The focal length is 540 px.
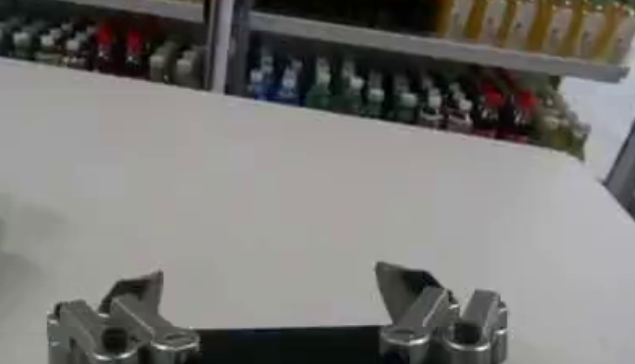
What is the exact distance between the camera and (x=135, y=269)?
1.081ft

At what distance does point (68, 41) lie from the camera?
1.30 meters

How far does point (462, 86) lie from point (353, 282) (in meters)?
1.21

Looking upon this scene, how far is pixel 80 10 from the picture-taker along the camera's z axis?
1459mm

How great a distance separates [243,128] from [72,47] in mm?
962

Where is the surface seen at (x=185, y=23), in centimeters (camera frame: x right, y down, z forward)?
(-36.4, -43.6, 143.6)

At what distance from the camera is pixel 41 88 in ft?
1.75

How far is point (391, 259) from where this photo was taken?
0.39m

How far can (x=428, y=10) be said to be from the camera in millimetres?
1280

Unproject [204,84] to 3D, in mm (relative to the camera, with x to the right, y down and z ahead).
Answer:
(-267, -229, 1239)

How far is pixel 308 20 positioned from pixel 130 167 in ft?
2.89

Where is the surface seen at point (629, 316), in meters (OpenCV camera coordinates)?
(0.211, 0.091, 0.390)

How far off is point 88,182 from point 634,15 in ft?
4.24

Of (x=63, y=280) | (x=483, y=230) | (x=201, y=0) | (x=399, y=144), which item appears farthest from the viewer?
(x=201, y=0)

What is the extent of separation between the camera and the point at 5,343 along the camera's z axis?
0.858 feet

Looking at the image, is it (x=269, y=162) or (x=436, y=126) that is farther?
(x=436, y=126)

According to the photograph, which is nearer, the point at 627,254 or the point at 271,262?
the point at 271,262

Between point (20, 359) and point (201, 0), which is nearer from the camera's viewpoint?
point (20, 359)

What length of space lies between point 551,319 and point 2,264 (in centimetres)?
35.1

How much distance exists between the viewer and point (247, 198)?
426mm

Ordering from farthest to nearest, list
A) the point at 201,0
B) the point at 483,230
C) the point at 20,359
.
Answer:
the point at 201,0
the point at 483,230
the point at 20,359

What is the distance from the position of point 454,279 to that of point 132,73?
1132 millimetres

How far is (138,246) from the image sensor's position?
34.9 centimetres
